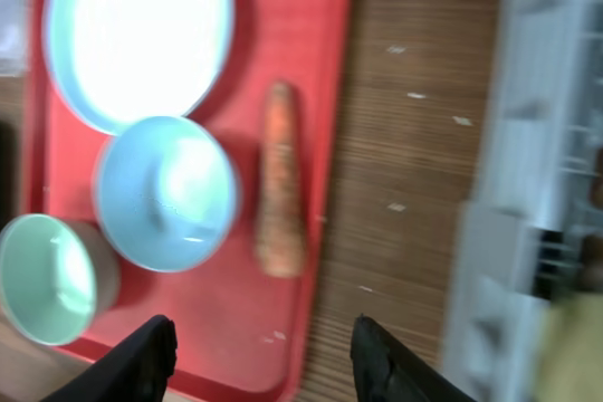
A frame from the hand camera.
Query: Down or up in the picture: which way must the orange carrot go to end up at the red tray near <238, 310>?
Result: down
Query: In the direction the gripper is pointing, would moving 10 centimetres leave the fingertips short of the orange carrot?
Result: yes
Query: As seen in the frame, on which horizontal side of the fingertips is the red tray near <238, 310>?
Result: left
